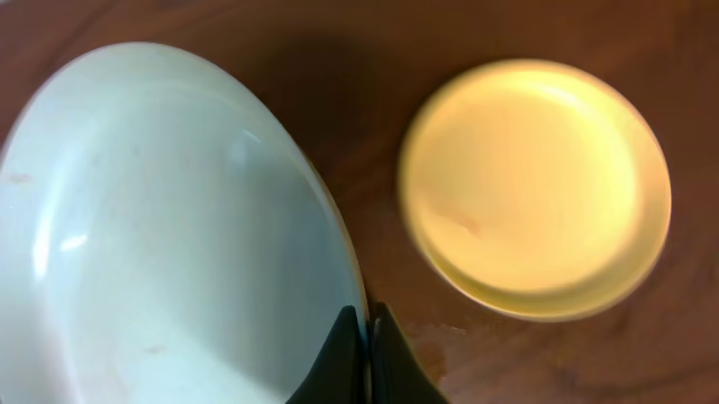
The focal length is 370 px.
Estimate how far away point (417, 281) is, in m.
0.275
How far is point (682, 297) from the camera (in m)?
0.256
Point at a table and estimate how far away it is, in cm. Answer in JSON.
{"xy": [695, 359], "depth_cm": 24.7}
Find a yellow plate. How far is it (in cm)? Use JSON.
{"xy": [539, 184], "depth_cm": 28.0}
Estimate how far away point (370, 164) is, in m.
0.297
